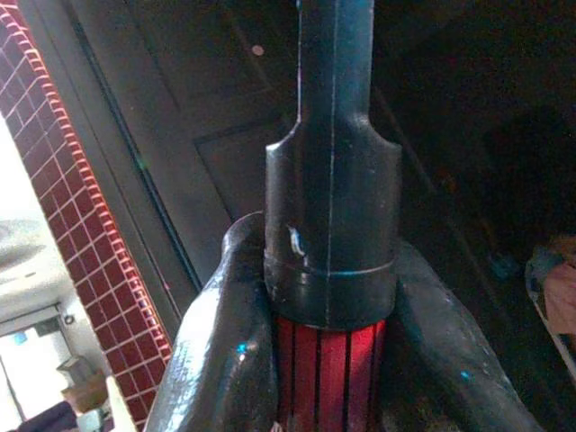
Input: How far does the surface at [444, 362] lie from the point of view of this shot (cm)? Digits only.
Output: 5.4
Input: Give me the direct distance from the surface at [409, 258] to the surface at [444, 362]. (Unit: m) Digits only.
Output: 0.021
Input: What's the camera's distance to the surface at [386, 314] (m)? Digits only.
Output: 0.061
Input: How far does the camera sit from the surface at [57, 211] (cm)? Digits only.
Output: 84.4
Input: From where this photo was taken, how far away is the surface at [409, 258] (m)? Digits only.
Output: 0.070
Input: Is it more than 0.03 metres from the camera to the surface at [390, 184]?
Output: yes
